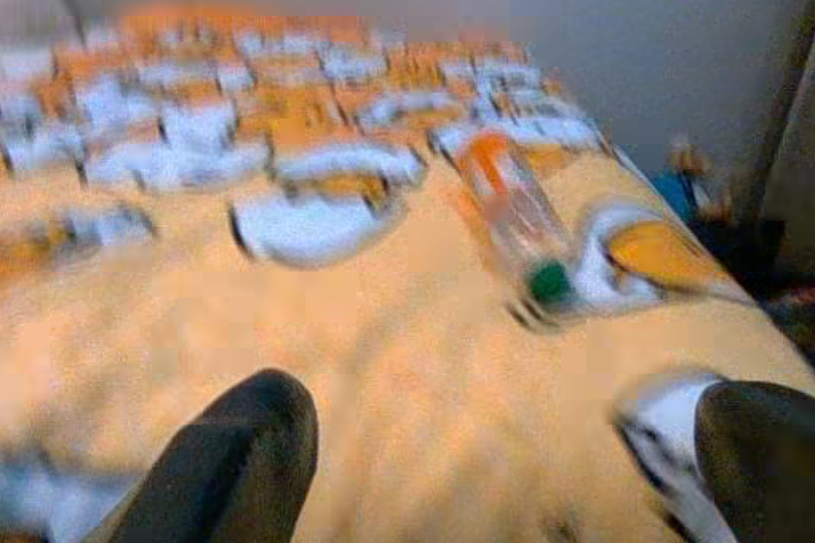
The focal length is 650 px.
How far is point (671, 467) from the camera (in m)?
0.343
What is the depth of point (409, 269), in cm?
44.2
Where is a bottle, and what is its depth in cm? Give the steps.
Location: (531, 243)
Edge pixels: (490, 237), (550, 207)
Span in the image = sqrt((550 - 490)^2 + (237 - 207)^2) = 67 px
Physical span: about 5.0 cm
Depth = focal length * physical span / span in the image = 650 * 5.0 / 67 = 48.5 cm
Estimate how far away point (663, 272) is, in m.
0.453
